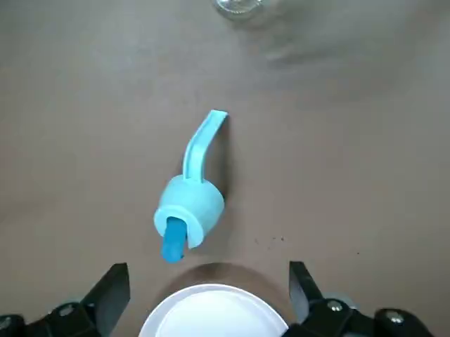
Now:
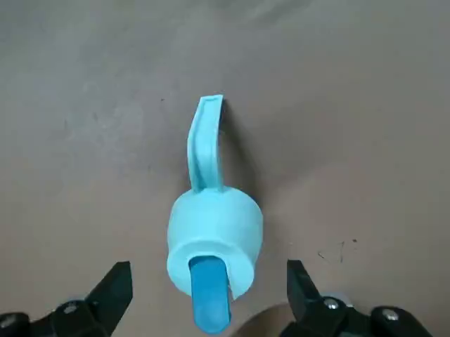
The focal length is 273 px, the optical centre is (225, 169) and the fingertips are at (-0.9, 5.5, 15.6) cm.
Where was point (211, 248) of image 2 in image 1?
[181, 214]
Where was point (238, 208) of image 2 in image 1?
[207, 196]
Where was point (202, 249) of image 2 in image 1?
[175, 213]
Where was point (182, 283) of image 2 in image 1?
[160, 229]
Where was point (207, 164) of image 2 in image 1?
[195, 162]
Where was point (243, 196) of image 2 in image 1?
[214, 189]
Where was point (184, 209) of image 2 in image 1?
[173, 186]
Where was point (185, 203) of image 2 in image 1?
[174, 182]
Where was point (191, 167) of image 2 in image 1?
[185, 161]
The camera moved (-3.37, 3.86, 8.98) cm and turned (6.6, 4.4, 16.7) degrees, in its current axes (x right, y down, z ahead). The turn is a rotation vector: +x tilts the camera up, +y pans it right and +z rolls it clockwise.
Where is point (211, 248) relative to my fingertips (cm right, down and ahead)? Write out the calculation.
In image 1: (181, 214)
Lens distortion: small
Without the rotation = (181, 214) rotated by (-6.6, -4.4, -16.7) degrees = (178, 262)
Disparity in x = 178 - 211 = -33 px
Pixels from centre = 178 - 225 = -47 px
Depth = (focal length * move right - pixels from centre * move ahead) / disparity = (273 * (-3.37) - (-47) * 8.98) / (-33) = (-920.01 - (-422.06)) / (-33) = -497.95 / (-33) = 15.1 cm
Right of the camera = (x - centre x) * depth / focal length = (211 - 225) * 15.1 / 273 = -0.8 cm
Down from the camera = (y - centre y) * depth / focal length = (248 - 169) * 15.1 / 273 = 4.4 cm
Offset = (right, down, depth) - fingertips = (-0.8, 4.4, 15.1) - (-0.9, 5.5, 15.6) = (0.1, -1.1, -0.5) cm
Between the fingers? maybe
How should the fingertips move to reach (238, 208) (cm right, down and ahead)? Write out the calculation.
In image 1: (207, 196)
Lens distortion: small
Without the rotation = (207, 196) rotated by (-6.6, -4.4, -16.7) degrees = (199, 235)
Disparity in x = 199 - 238 = -39 px
Pixels from centre = 199 - 225 = -26 px
Depth = (focal length * move right - pixels from centre * move ahead) / disparity = (273 * (-3.37) - (-26) * 8.98) / (-39) = (-920.01 - (-233.48)) / (-39) = -686.53 / (-39) = 17.6 cm
Right of the camera = (x - centre x) * depth / focal length = (238 - 225) * 17.6 / 273 = 0.8 cm
Down from the camera = (y - centre y) * depth / focal length = (208 - 169) * 17.6 / 273 = 2.5 cm
Offset = (right, down, depth) - fingertips = (0.8, 2.5, 17.6) - (-0.9, 5.5, 15.6) = (1.7, -3.0, 2.0) cm
Between the fingers? no
